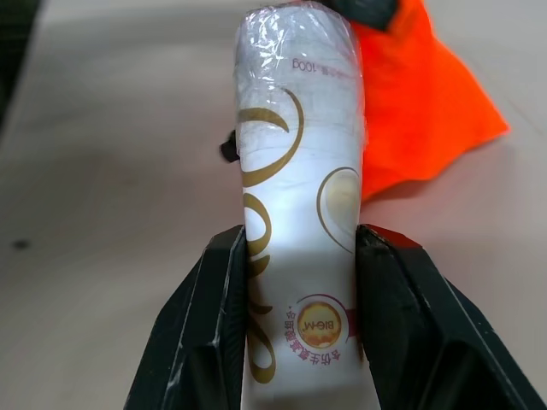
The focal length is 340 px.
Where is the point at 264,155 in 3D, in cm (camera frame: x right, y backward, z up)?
(-0.1, -8.5, 1.3)

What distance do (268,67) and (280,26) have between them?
1.2 cm

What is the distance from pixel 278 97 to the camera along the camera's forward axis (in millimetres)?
86

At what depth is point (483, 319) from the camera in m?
0.060

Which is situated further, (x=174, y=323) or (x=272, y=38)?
(x=272, y=38)

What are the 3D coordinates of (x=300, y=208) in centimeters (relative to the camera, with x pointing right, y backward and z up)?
(0.8, -8.0, -0.1)

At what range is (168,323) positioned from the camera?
62 mm

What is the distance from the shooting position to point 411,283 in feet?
0.211

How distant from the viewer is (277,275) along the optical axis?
79mm

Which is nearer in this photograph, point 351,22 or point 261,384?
point 261,384

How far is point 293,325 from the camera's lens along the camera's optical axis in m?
0.076

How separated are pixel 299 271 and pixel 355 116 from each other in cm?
4.6

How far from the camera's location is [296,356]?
0.076 meters

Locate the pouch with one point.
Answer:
[418,110]

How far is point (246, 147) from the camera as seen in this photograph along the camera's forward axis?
0.289 feet

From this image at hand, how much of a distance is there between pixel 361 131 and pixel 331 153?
0.056 ft
